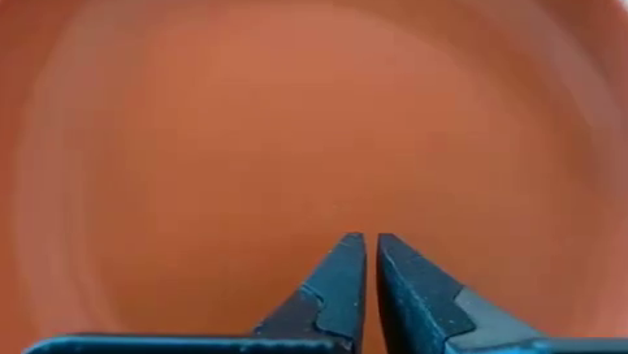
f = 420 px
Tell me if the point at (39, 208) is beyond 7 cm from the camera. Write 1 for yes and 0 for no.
1

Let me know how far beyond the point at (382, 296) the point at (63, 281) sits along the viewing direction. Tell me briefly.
2.6 cm.

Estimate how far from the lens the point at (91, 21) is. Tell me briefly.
The point at (91, 21) sits about 12.5 cm away.

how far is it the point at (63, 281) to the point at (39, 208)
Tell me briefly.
Just about 2.1 cm.

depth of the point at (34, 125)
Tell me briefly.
Approximately 11.9 cm.

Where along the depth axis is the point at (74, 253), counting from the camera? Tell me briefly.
About 11.8 cm.

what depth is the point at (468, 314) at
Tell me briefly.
Roughly 6.3 cm.

